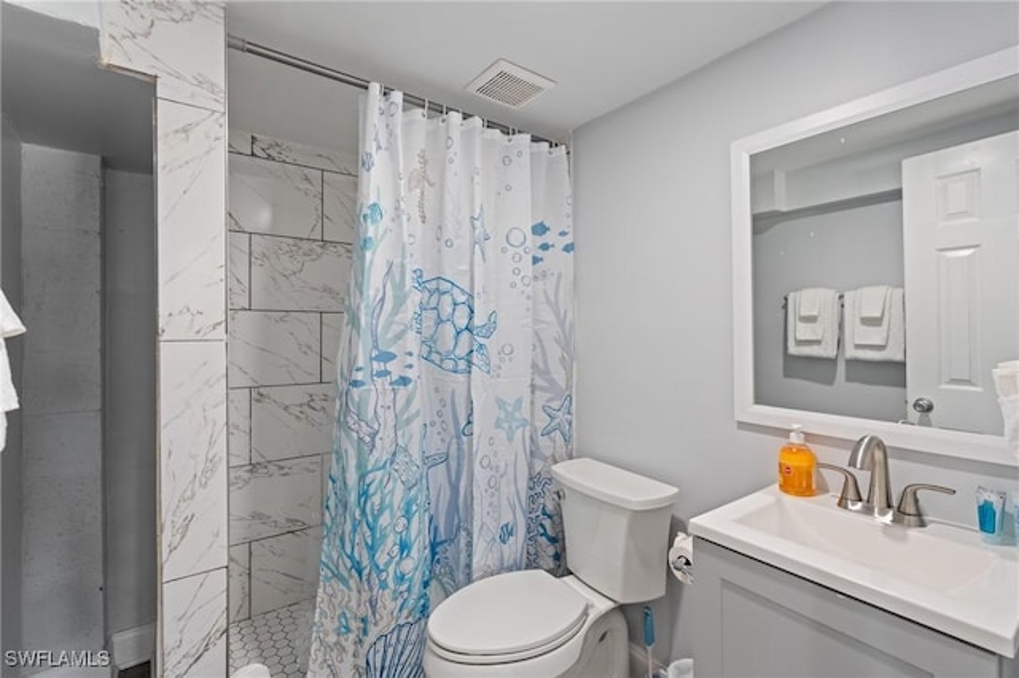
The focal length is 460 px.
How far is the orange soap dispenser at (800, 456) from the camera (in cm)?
128.9
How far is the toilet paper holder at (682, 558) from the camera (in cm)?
150.8
